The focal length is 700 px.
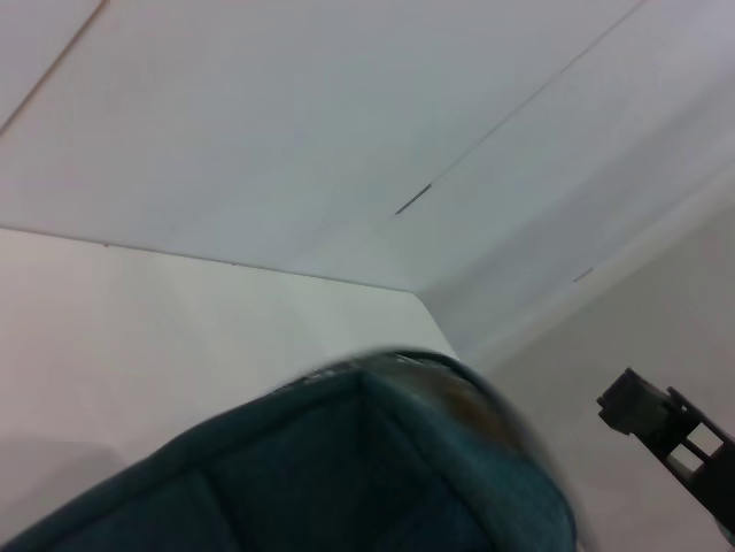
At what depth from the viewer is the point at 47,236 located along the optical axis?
439 millimetres

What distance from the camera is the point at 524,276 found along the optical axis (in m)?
1.11

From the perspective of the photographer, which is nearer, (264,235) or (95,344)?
(95,344)

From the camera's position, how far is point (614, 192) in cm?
97.3

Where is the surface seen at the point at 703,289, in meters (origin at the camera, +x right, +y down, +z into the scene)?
(0.739, 0.022, 1.522)

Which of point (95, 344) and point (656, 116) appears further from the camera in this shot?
point (656, 116)

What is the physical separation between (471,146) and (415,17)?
0.21 metres

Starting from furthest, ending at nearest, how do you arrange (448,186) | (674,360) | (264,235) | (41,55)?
(674,360)
(448,186)
(264,235)
(41,55)

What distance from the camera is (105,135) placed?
1.277ft

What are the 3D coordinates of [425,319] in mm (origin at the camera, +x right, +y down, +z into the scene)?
(81, 50, 869)

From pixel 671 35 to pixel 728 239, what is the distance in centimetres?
101.5

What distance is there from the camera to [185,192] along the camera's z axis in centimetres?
47.0

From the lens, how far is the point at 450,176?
655 millimetres

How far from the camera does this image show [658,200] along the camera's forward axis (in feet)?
3.72

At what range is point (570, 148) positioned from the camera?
0.75 meters

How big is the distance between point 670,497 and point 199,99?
1441 mm

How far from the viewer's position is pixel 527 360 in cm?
163.9

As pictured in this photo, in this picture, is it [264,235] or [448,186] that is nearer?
[264,235]

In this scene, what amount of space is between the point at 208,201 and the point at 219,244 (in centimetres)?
6.4

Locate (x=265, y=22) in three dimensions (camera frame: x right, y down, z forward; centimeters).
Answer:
(-5.0, -13.7, 37.5)

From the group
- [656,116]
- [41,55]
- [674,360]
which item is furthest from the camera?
[674,360]

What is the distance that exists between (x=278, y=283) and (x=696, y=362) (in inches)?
47.28

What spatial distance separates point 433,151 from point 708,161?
0.68 m
